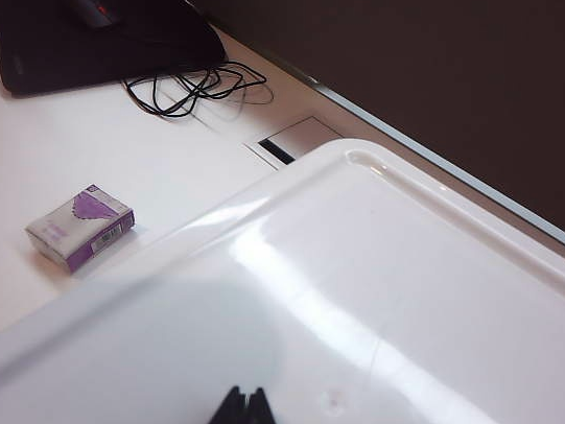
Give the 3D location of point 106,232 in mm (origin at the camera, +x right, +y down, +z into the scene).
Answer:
(-152, 18, 414)

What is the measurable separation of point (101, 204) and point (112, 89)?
0.733 ft

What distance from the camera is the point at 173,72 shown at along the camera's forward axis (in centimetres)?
62.2

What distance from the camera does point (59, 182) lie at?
480mm

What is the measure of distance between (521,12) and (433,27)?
8.4 cm

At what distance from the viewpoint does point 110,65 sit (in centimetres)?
59.7

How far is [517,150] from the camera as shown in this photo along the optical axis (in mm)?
450

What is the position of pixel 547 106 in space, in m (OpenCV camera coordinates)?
(0.228, -0.091, 0.407)

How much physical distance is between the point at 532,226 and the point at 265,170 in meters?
0.284

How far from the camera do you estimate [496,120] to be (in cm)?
45.0

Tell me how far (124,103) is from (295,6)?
0.765ft

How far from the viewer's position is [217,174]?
0.505m

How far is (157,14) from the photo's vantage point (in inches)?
26.79

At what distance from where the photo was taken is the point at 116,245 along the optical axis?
432 mm

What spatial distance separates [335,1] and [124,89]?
27.3cm

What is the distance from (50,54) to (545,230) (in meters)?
0.605

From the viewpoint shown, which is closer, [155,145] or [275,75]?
[155,145]

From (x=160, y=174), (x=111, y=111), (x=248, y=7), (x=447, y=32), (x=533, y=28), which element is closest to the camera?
(x=533, y=28)

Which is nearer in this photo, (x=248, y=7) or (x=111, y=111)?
(x=111, y=111)

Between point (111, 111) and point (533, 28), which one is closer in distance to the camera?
point (533, 28)

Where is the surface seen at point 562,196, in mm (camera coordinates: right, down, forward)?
(261, -14, 440)

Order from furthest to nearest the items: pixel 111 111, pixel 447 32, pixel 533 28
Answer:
pixel 111 111
pixel 447 32
pixel 533 28

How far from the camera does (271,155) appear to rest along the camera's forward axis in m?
0.534
